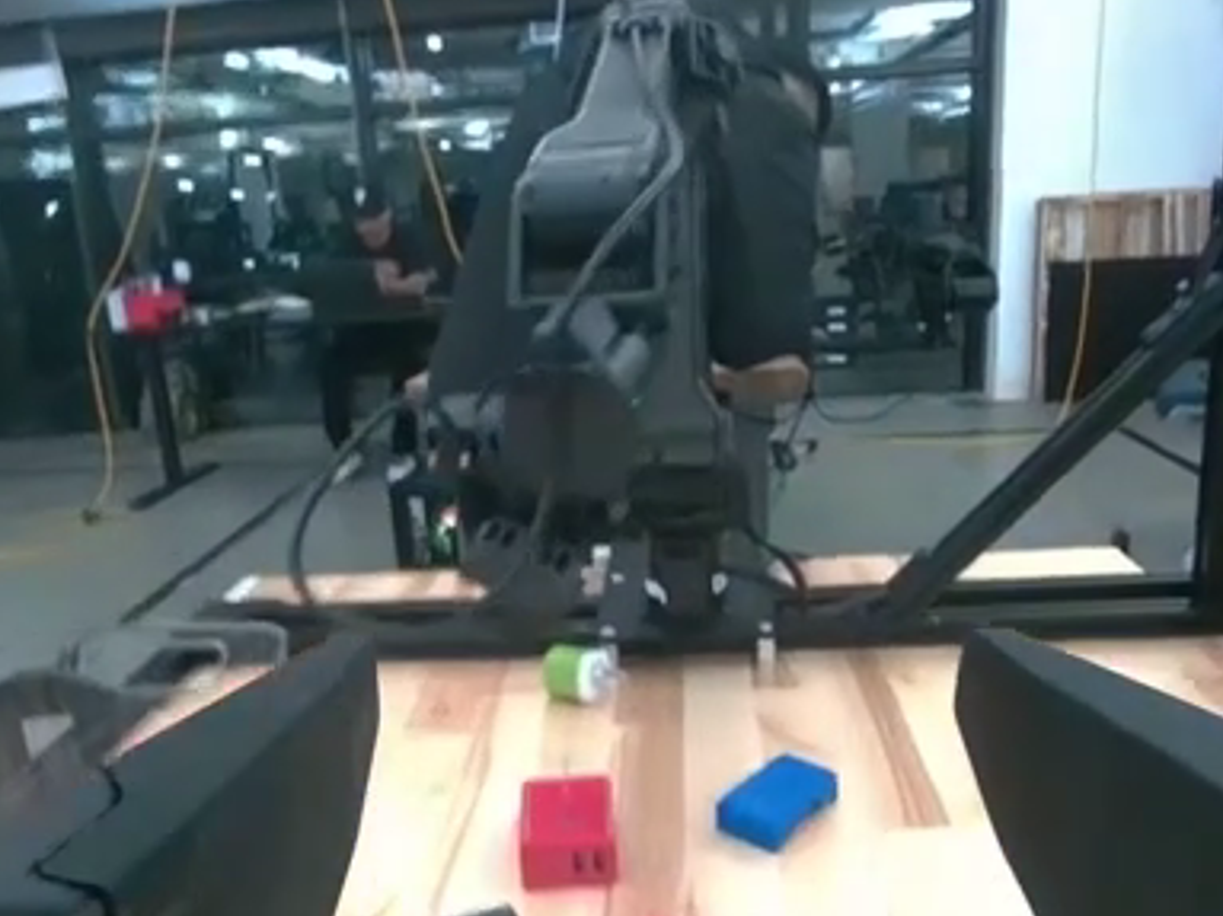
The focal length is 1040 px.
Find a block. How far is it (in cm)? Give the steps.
Position in the image: (566, 828)
Edges: (561, 775), (571, 890)
Size in pixels = sqrt((571 - 561)**2 + (890 - 775)**2) = 115 px
Physical size ~ 5.7 cm
Depth = focal length * physical size / size in pixels = 1040 * 5.7 / 115 = 51.5 cm
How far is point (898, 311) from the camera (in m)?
2.063
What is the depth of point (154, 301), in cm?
441.4
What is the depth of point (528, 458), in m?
0.467
